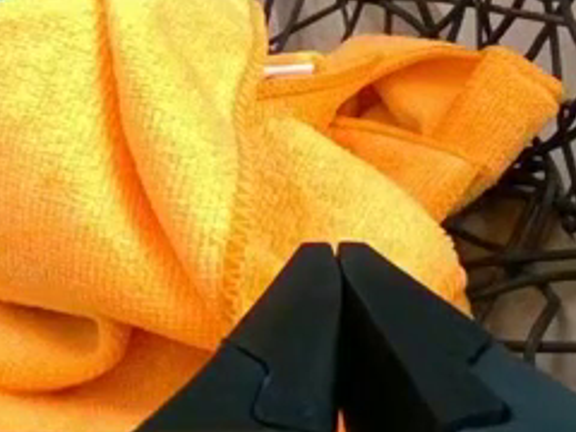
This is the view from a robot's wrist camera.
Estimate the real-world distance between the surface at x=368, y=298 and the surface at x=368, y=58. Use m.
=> 0.218 m
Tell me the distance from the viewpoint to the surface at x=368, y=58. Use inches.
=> 11.5 in
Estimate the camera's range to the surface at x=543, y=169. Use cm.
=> 28.2 cm
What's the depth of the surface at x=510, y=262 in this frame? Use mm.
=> 264 mm
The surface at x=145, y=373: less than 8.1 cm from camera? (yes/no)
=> No
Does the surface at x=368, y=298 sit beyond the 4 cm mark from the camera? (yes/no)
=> Yes
